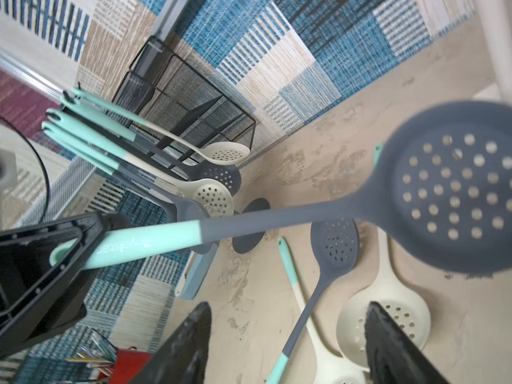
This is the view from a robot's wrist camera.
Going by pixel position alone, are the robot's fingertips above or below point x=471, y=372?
The robot's fingertips appear above point x=471, y=372 in the picture.
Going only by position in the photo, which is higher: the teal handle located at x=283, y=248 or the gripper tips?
In the photo, the teal handle located at x=283, y=248 appears higher than the gripper tips.
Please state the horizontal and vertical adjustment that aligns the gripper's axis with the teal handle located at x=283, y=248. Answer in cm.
Move 1.2 cm left and 21.9 cm down.
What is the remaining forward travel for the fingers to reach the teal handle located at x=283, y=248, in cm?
29.4 cm ahead.
